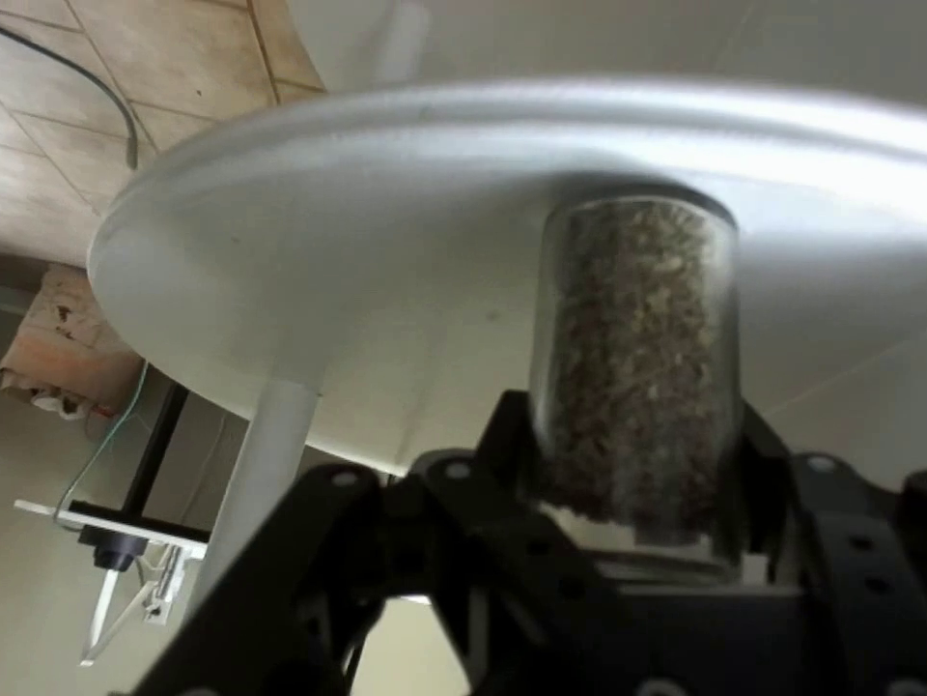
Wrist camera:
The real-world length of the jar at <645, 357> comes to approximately seven centimetres.
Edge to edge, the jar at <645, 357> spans four centimetres.
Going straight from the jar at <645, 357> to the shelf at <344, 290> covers thirteen centimetres.
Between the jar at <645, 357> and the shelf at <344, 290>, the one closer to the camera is the jar.
